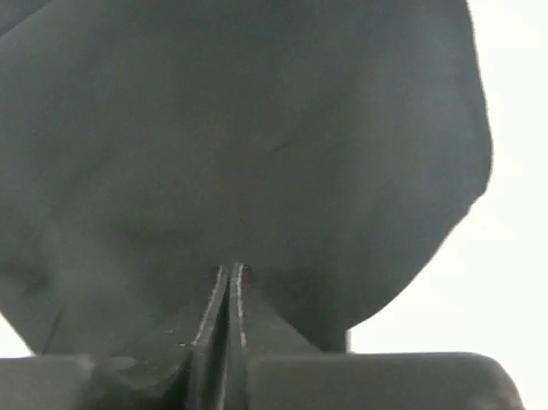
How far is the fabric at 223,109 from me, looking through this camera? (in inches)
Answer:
About 10.9 inches.
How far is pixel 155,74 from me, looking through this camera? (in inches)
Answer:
About 11.1 inches.
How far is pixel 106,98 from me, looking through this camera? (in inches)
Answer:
About 11.5 inches.
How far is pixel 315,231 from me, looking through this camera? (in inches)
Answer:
About 10.8 inches.
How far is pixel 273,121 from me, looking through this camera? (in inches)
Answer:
About 10.6 inches.
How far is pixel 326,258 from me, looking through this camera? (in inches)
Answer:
About 10.9 inches.
